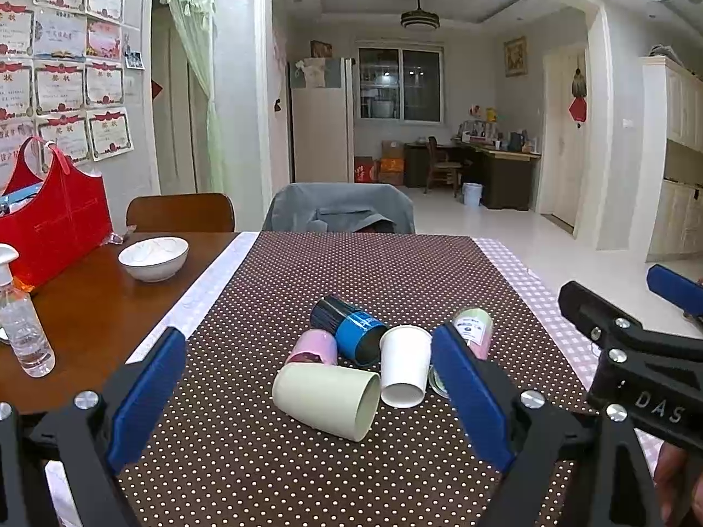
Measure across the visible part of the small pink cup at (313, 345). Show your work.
Physical size ≈ 5.5 cm
Endpoints: (294, 345), (337, 347)
Size in the image = √((337 - 294)² + (347 - 345)²) = 43 px
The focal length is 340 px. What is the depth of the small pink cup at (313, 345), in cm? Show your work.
Depth = focal length × physical size / size in the image = 340 × 5.5 / 43 = 43.5 cm
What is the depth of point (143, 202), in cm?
115.7
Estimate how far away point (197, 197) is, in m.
1.139
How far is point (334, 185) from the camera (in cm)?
117.9
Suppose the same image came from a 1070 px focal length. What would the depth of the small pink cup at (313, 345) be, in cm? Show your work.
Depth = focal length × physical size / size in the image = 1070 × 5.5 / 43 = 136.9 cm
